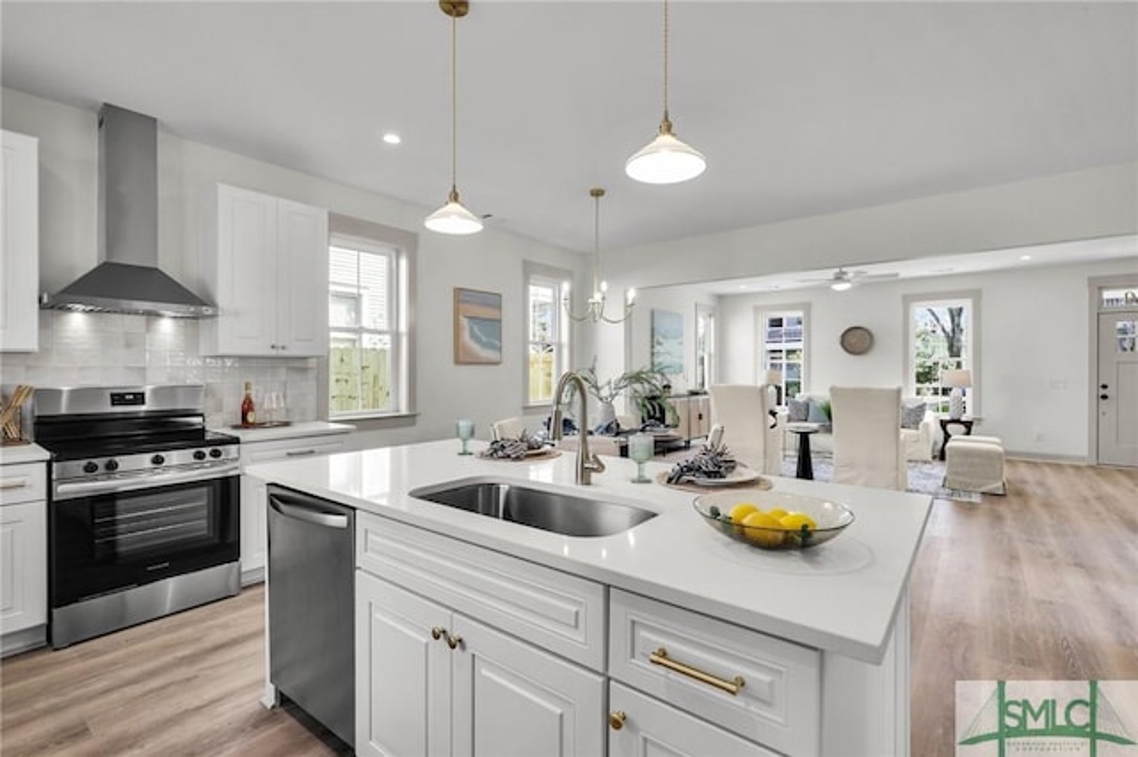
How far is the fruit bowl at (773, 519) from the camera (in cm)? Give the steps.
Edges: (693, 501), (853, 522)
Physical size ~ 34.0 cm
Size in the image = sqrt((853 - 693)**2 + (522 - 501)**2) = 161 px
Focal length ~ 540 px
Depth = focal length * physical size / size in the image = 540 * 34.0 / 161 = 114.0 cm
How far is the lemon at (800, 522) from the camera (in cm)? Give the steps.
Edges: (780, 521), (815, 521)
Physical size ~ 7.0 cm
Size in the image = 815 - 780 = 35 px
Depth = focal length * physical size / size in the image = 540 * 7.0 / 35 = 108.0 cm
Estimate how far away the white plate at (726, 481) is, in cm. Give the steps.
Edges: (686, 483), (759, 472)
Physical size ~ 23.8 cm
Size in the image = sqrt((759 - 686)**2 + (483 - 472)**2) = 74 px
Depth = focal length * physical size / size in the image = 540 * 23.8 / 74 = 173.7 cm
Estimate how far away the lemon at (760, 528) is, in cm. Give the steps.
Edges: (743, 529), (783, 530)
Physical size ~ 8.1 cm
Size in the image = sqrt((783 - 743)**2 + (530 - 529)**2) = 40 px
Depth = focal length * physical size / size in the image = 540 * 8.1 / 40 = 109.3 cm
